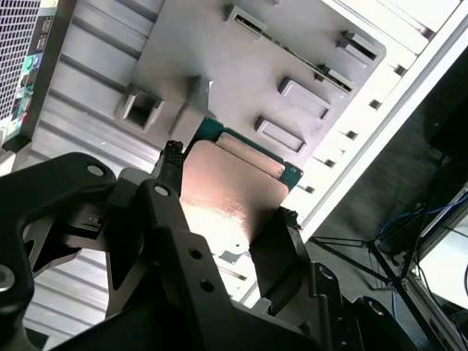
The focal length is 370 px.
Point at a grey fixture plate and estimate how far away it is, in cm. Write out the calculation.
Position in the image: (192, 42)
Opposite edges: (140, 59), (358, 90)
Apparent size = sqrt((358 - 140)**2 + (90 - 59)**2) = 220 px
Physical size ~ 22.3 cm
Depth = focal length * physical size / apparent size = 370 * 22.3 / 220 = 37.5 cm
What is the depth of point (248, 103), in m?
0.40
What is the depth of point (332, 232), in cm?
146.9
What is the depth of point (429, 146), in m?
1.27
